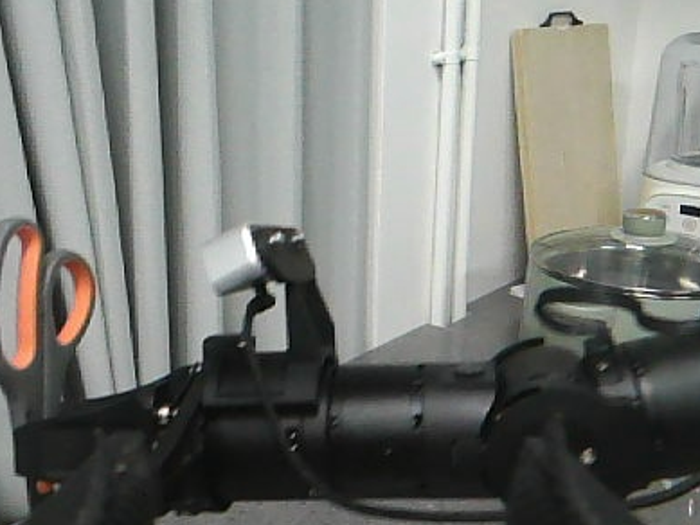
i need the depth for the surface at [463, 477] 34.7 cm
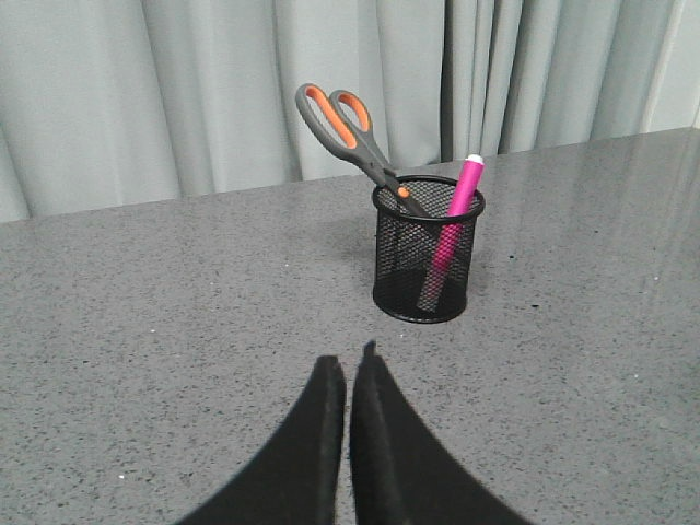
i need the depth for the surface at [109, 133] 56.3 cm
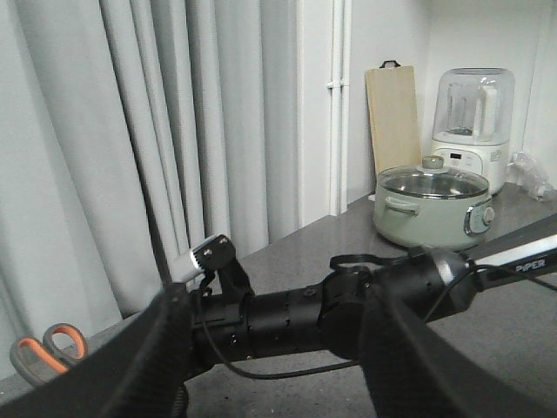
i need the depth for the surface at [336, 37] 104.2 cm
